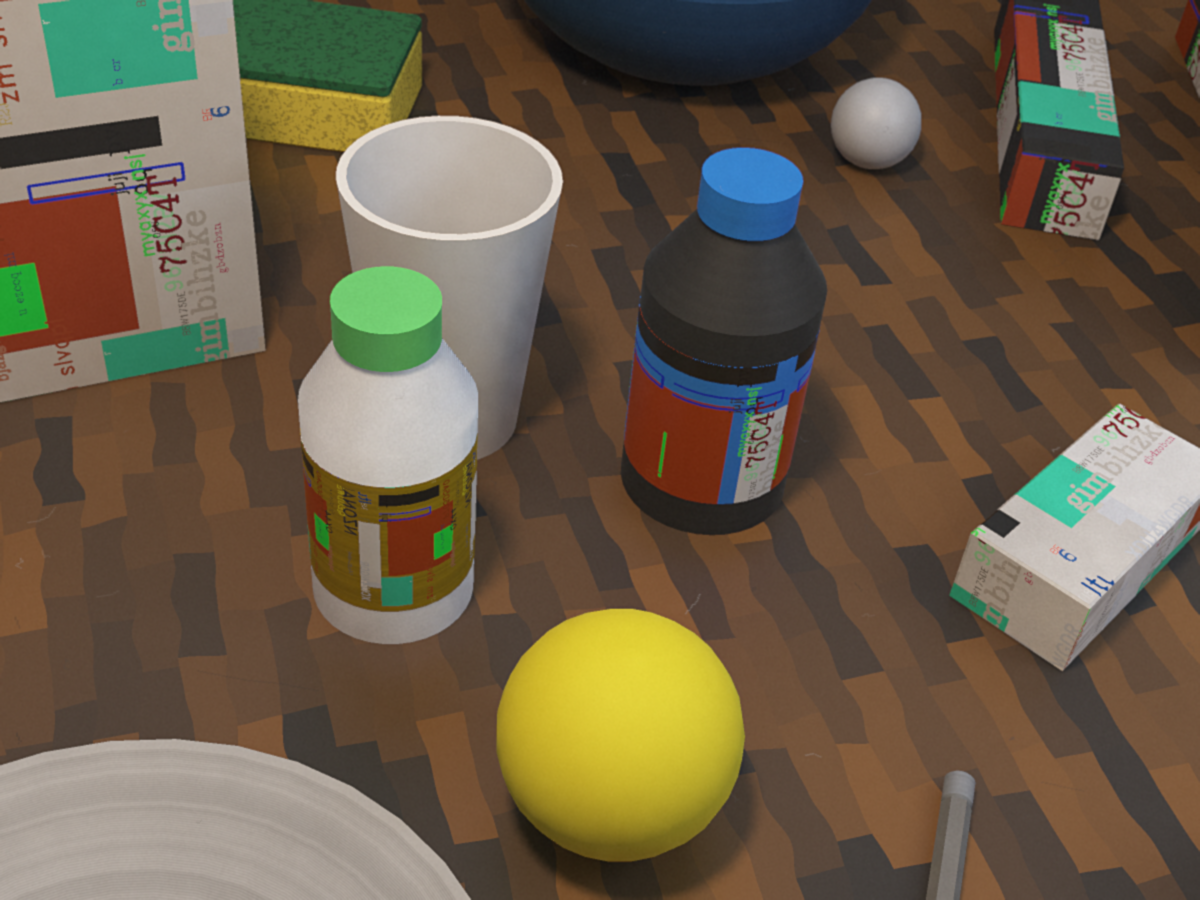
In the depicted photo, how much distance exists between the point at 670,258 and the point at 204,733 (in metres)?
0.197

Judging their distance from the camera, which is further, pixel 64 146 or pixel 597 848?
pixel 64 146

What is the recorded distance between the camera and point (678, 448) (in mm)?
494

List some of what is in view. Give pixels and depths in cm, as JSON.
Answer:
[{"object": "ball", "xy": [876, 123], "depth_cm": 66.6}, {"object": "cup", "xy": [467, 269], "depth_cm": 46.6}]

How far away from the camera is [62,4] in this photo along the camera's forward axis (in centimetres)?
45.4

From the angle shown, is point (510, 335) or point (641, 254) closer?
point (510, 335)

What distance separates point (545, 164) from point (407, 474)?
12.6 centimetres

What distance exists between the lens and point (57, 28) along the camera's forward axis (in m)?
0.458

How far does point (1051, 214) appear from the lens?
0.661 m

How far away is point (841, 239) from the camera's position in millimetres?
652

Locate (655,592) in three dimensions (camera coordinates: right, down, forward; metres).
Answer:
(0.018, 0.046, 0.496)

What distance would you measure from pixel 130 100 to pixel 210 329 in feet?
0.318

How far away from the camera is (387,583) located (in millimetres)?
453

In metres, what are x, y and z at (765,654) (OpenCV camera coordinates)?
(0.052, 0.064, 0.480)

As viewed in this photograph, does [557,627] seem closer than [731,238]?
Yes

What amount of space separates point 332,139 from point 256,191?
44 mm

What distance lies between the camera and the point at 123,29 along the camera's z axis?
18.37 inches

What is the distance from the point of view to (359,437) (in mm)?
417
